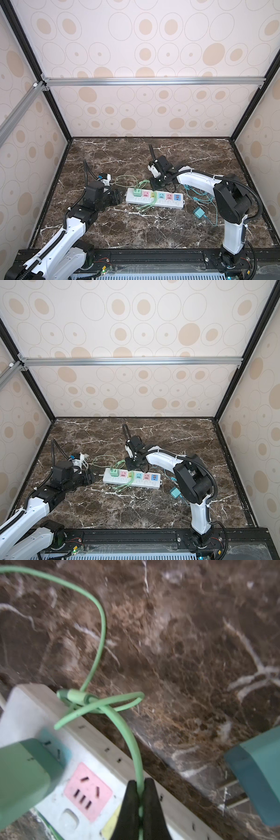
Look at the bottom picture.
The depth of the mint green plug seen at (2, 783) is 9.2 centimeters.
Pixel (162, 797) is at a depth of 12.2 centimeters.
Pixel (81, 663) has a depth from the camera of 15.2 centimeters.
As the crow flies, pixel (162, 797) to the mint green plug seen at (2, 783) is 10.6 centimeters.
